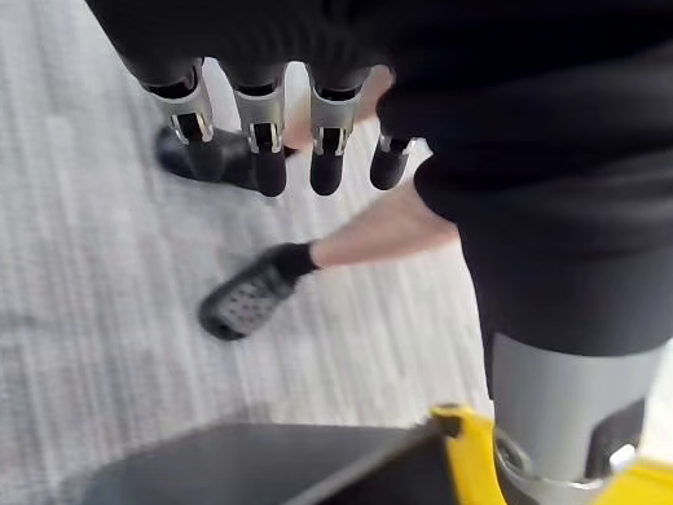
- How far is it from the spot at column 150, row 396 over to the spot at column 175, row 381 in m? Round it.
= 0.04
- Relative to the camera, is the spot at column 366, row 51 nearer than the spot at column 150, row 396?
= yes
- I'd like the distance from the camera to the spot at column 637, row 314. Report lengths in m. Round it.
= 0.07
- How far do you reckon the spot at column 598, row 382 is from the spot at column 366, row 51 in m? Round it.
= 0.08
- What distance is the spot at column 598, row 382 from the camera at in m? Round it.
= 0.08
